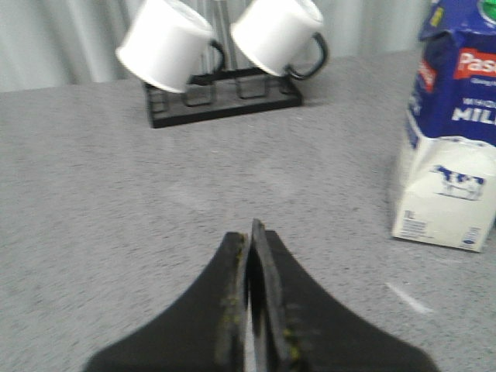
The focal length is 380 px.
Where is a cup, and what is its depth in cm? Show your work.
Location: (273, 30)
Opposite edges: (233, 39), (324, 39)
Size in pixels = 324 − 233 = 91 px
Real size ≈ 11.5 cm
Depth = focal length × real size ÷ size in pixels = 380 × 11.5 ÷ 91 = 48.0 cm
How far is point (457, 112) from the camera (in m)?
0.269
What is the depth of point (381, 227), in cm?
37.2
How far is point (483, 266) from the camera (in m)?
0.330
